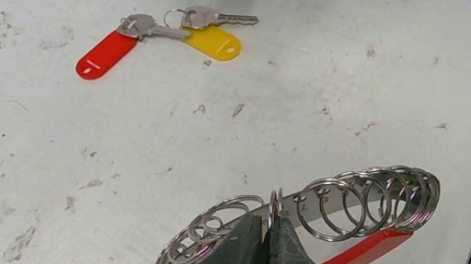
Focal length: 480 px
Input: For the bare silver key located at (200, 16) to end up at the red-tagged key located at (117, 44), does it shift right or left?
Output: left
Input: So if the arm pushes the gripper 30 cm forward, do the fingertips end up past the red-tagged key located at (117, 44) or not? Answer yes or no.
Output: yes
